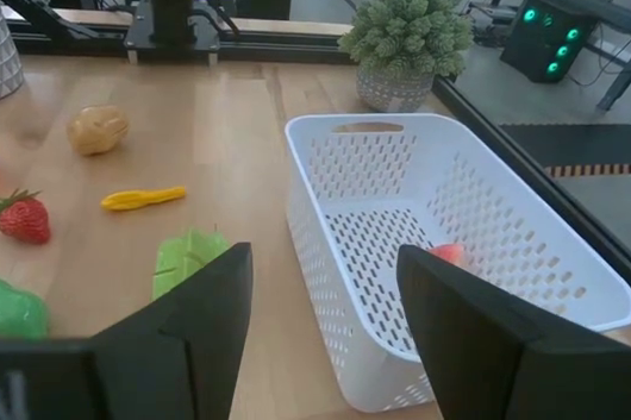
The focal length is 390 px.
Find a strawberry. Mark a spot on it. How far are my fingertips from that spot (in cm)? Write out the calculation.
Where the fingertips would meet: pixel (325, 270), depth ≈ 10.9 cm
Strawberry: pixel (18, 212), depth ≈ 27.0 cm
Forward = object depth - fingertip depth = 27.0 - 10.9 = 16.1 cm
Right of the fingertips ≈ -20.0 cm
Down from the fingertips ≈ -1.3 cm
Total distance = √(forward² + right² + down²) = √(16.1² + (-20.0)² + (-1.3)²) = 25.7 cm
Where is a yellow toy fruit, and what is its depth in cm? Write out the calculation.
Location: (97, 129)
Edge pixels: (76, 151), (118, 109)
Size in pixels = √((118 - 76)² + (151 - 109)²) = 59 px
Actual size ≈ 5.4 cm
Depth = focal length · actual size / size in pixels = 390 · 5.4 / 59 = 35.7 cm
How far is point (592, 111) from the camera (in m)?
2.678
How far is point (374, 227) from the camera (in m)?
0.333
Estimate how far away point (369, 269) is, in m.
0.299
